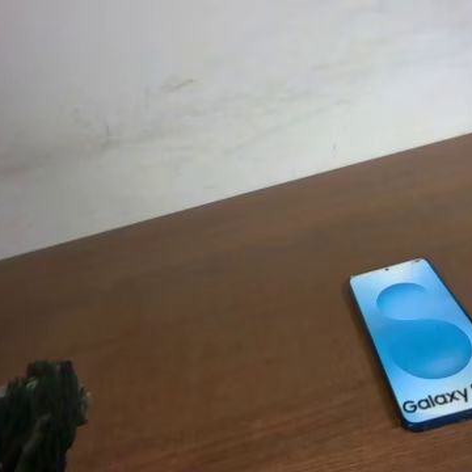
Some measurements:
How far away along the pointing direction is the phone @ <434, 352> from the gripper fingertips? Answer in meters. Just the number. 0.163
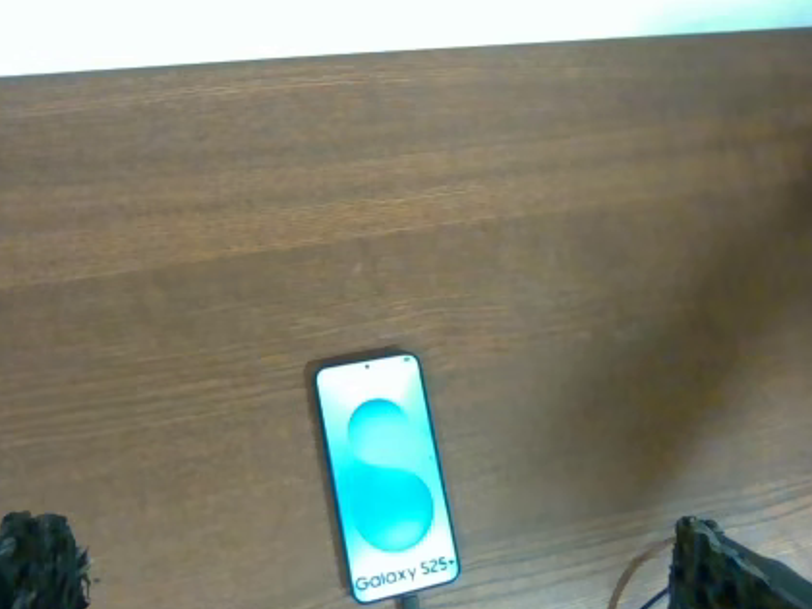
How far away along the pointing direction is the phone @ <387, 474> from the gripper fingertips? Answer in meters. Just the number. 0.269
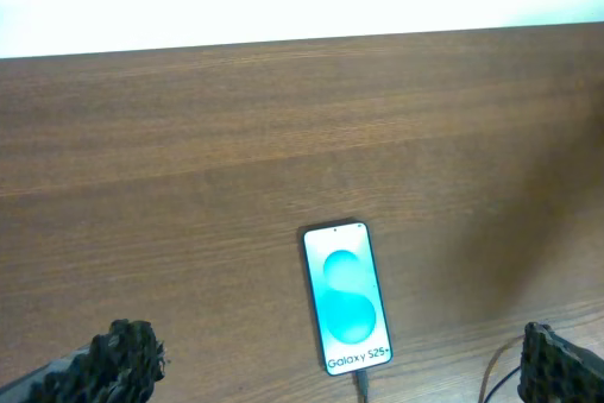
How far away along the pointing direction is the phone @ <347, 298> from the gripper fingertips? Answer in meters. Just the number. 0.267
